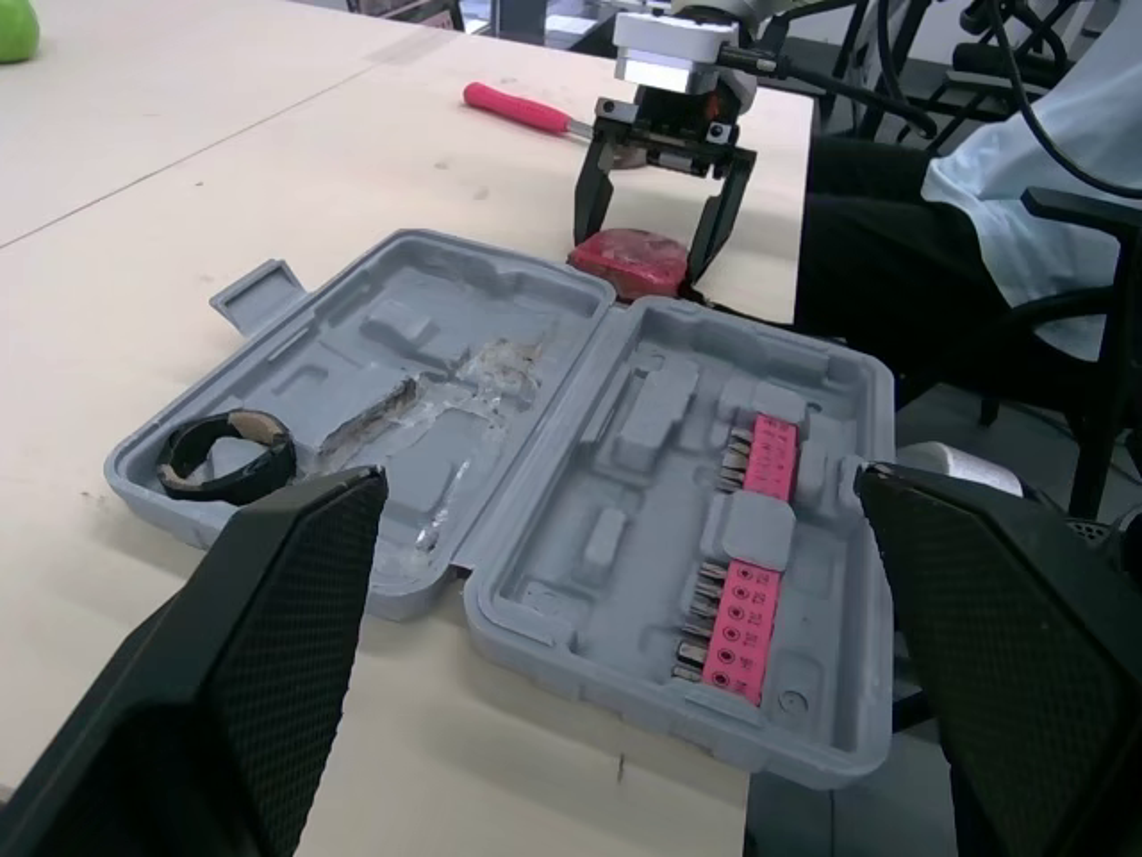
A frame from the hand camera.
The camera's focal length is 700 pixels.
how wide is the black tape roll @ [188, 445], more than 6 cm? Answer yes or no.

no

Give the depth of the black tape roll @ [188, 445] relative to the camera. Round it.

It's roughly 24 cm from the lens.

